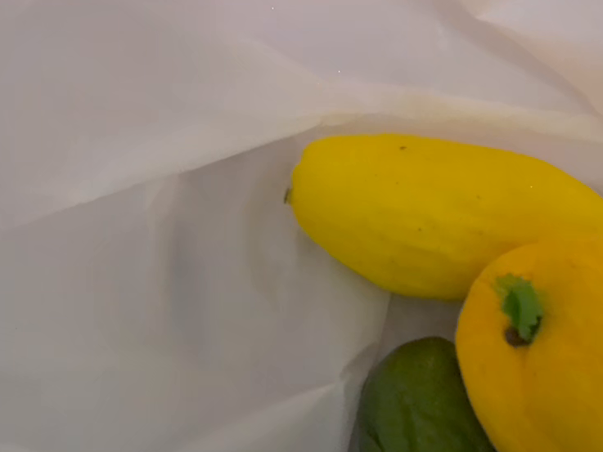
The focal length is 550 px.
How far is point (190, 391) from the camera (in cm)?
20.8
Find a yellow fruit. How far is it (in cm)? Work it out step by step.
Position in the image: (416, 209)
Opposite edges: (442, 298), (466, 145)
Size in the image = sqrt((466 - 442)^2 + (298 - 145)^2) = 155 px
Physical size ≈ 5.2 cm
Distance = focal length * physical size / size in the image = 550 * 5.2 / 155 = 18.5 cm
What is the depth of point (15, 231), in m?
0.244
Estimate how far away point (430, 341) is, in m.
0.191
